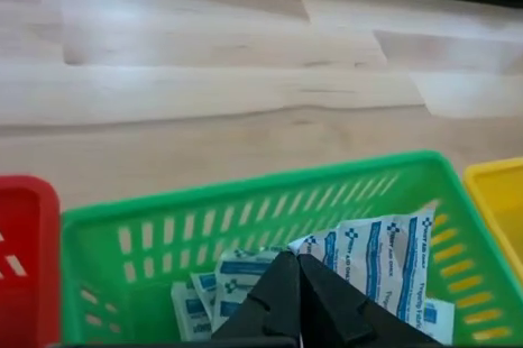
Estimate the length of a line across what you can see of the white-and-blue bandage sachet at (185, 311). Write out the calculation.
True size: about 1.1 cm
Endpoints: (175, 314), (203, 307)
Size in pixels = sqrt((203 - 175)^2 + (314 - 307)^2) = 29 px
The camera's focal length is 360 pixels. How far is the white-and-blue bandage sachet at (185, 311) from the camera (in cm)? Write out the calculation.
Depth = focal length * true size / size in pixels = 360 * 1.1 / 29 = 13.7 cm
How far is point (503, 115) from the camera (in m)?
0.289
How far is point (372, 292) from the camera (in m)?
0.123
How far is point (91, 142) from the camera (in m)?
0.173
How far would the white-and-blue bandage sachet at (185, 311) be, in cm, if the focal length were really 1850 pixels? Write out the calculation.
Depth = focal length * true size / size in pixels = 1850 * 1.1 / 29 = 70.2 cm
